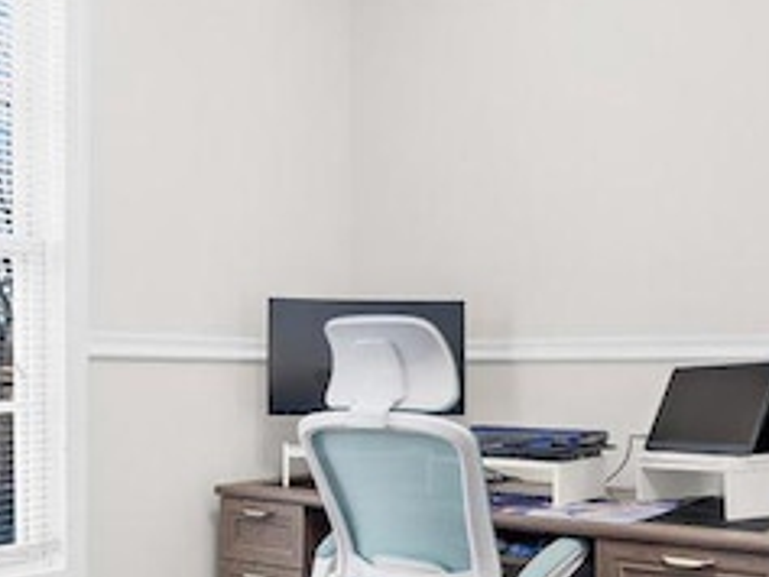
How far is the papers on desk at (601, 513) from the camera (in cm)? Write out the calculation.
Edge pixels: (503, 509), (673, 509)
Actual size ≈ 41.0 cm
Apparent size = 673 − 503 = 170 px
Focal length ≈ 1040 px
Distance = focal length × actual size / apparent size = 1040 × 41.0 / 170 = 250.8 cm
